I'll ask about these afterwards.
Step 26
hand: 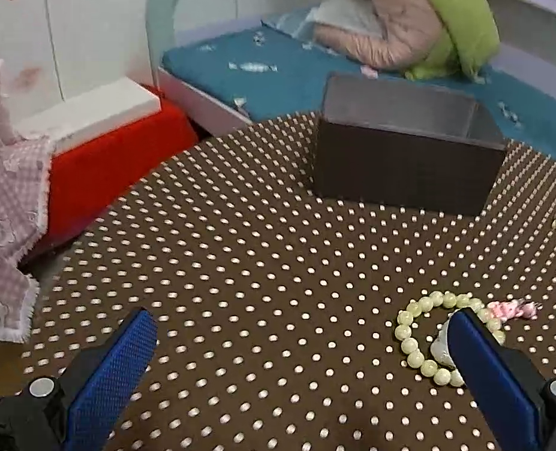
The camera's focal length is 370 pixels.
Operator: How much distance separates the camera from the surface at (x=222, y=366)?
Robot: Maybe 18.5 cm.
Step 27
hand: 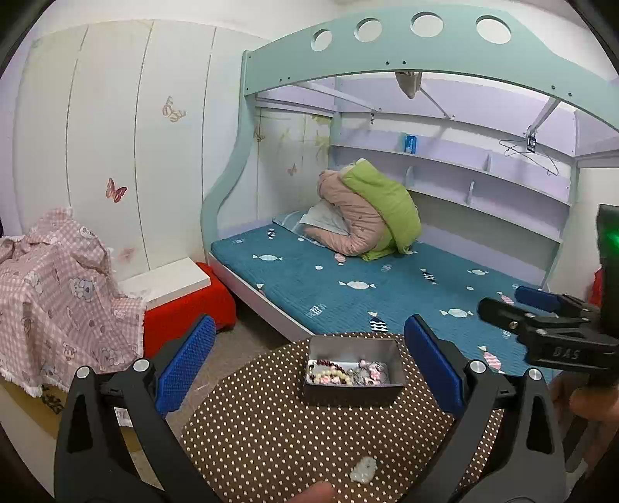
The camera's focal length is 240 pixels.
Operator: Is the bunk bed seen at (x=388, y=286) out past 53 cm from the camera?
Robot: yes
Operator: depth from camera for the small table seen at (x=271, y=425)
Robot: It's about 26.7 cm away.
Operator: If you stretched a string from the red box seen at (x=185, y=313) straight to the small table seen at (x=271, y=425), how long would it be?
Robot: approx 96.2 cm
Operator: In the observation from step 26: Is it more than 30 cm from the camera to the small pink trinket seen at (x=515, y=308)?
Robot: no
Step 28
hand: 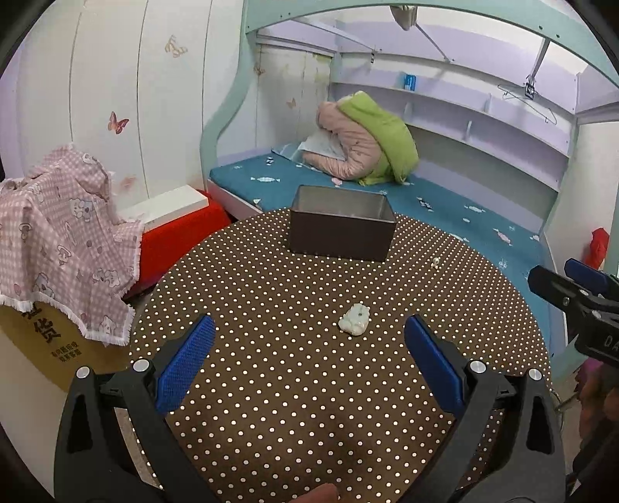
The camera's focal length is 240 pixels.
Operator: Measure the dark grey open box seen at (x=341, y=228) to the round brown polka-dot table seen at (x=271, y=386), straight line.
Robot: Around 21.1 cm, point to point.
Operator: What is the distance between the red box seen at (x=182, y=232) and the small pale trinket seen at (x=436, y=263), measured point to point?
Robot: ~112.4 cm
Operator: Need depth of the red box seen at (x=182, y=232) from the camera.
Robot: Approximately 107.5 cm.
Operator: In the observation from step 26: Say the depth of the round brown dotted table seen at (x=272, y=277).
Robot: Roughly 23.1 cm from the viewpoint.
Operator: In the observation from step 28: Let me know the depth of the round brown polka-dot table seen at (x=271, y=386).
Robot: Approximately 18.5 cm.
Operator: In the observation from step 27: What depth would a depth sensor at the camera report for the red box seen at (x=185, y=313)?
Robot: It's roughly 104.2 cm from the lens.
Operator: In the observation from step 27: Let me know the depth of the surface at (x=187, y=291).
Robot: 107.0 cm, roughly.
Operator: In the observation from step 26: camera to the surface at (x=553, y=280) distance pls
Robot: Approximately 22.3 cm.
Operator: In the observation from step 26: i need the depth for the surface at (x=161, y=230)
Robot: Roughly 25.7 cm from the viewpoint.
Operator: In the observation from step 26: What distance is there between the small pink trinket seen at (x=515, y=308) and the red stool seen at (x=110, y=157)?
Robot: About 112.0 cm.
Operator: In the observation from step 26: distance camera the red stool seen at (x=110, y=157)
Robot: Somewhere near 105.2 cm.
